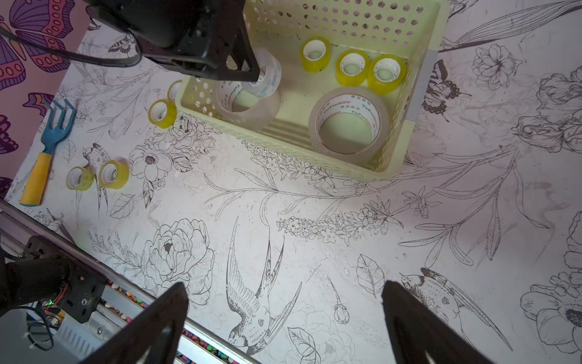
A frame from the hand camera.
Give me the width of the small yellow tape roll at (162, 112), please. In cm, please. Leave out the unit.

5.3

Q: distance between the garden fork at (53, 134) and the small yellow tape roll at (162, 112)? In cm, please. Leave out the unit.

26.4

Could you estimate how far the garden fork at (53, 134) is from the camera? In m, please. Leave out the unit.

0.433

